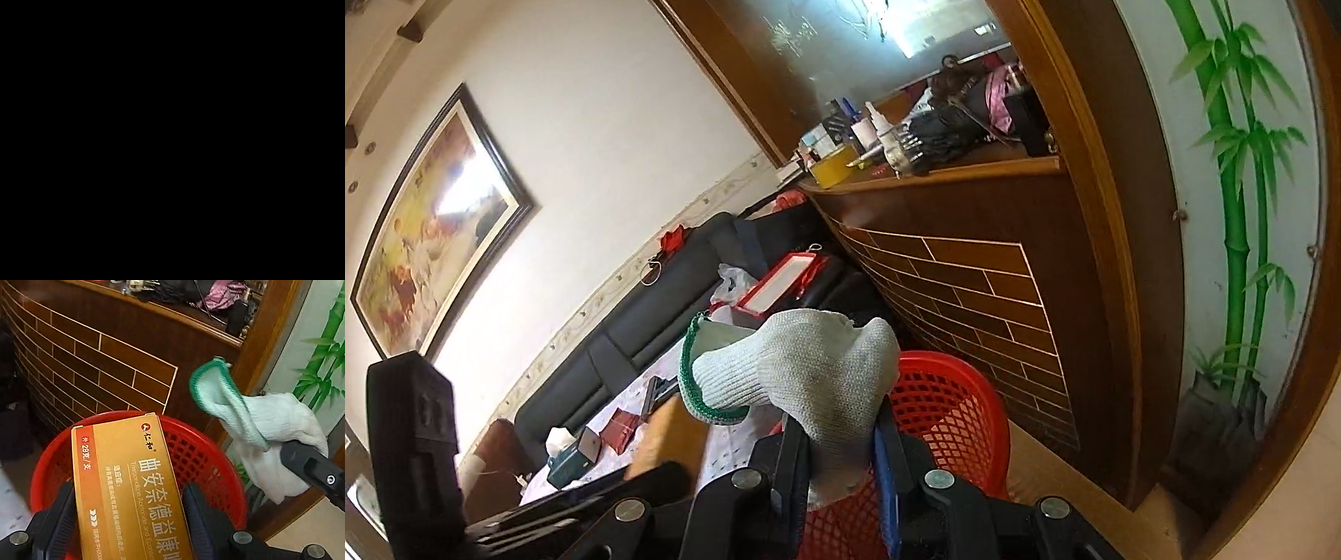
[request] Give me the range from the camera to the glove at (262, 436). [inches] Leave out the unit.
[reply] 5.3
[request] Would the orange medicine box at (133, 520) be farther from the viewpoint than pixel (322, 403)?
[reply] No.
[request] What's the distance to the brown brick-pattern cabinet at (108, 362) from the camera position, in inches? Leave out the unit.
[reply] 23.7
